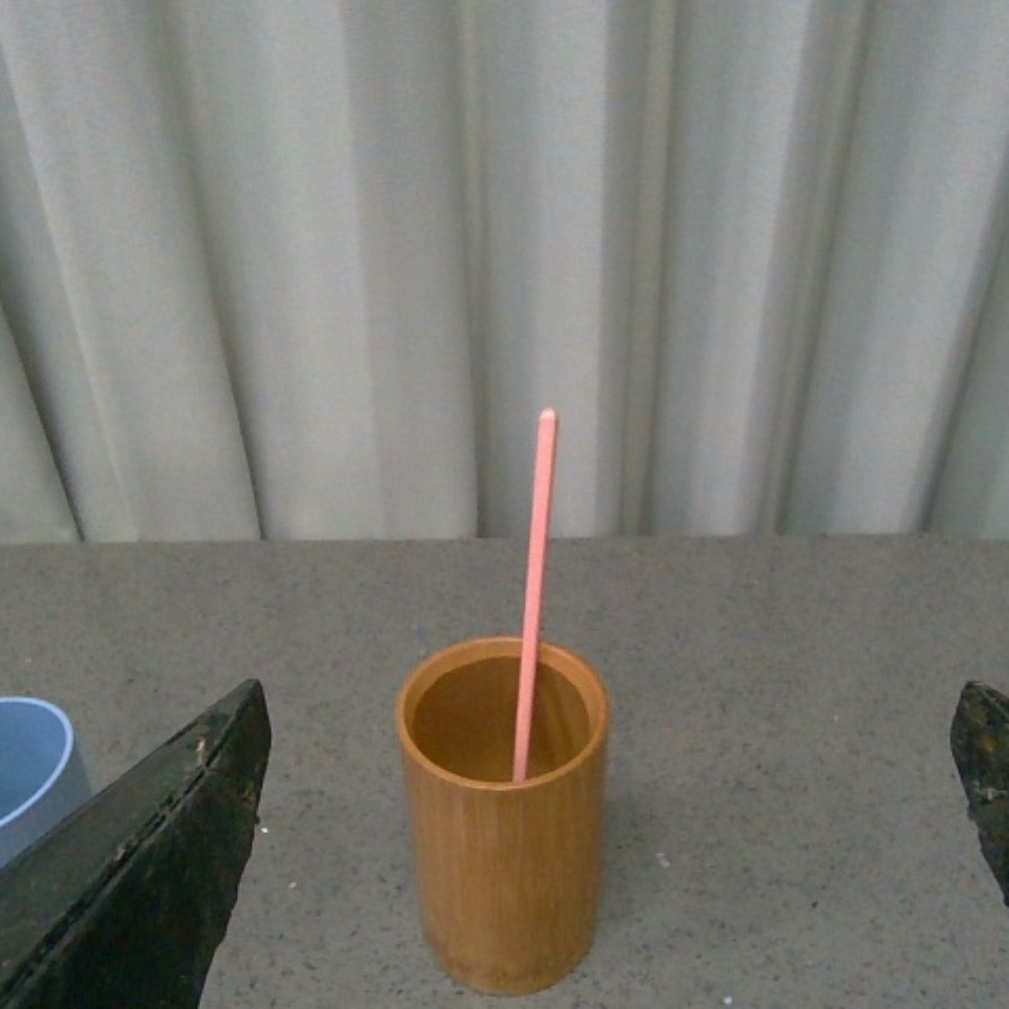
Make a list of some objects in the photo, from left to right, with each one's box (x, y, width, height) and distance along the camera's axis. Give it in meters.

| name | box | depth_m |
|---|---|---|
| brown cup | [397, 637, 213, 357] | 0.304 |
| pink stick | [513, 408, 44, 374] | 0.336 |

